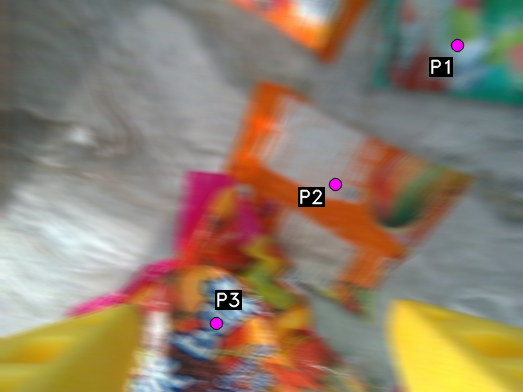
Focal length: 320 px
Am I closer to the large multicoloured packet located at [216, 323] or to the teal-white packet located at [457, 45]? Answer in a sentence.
Of the large multicoloured packet located at [216, 323] and the teal-white packet located at [457, 45], the one closer to the gripper's fingertips is the large multicoloured packet.
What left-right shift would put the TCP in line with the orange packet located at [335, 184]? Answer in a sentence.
I need to move sideways to line up with the orange packet located at [335, 184], and the move is 0.051 m right.
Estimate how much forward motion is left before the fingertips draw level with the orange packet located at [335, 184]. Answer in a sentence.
In the pointing direction, the distance still to close between the jaws and the orange packet located at [335, 184] is 0.139 m.
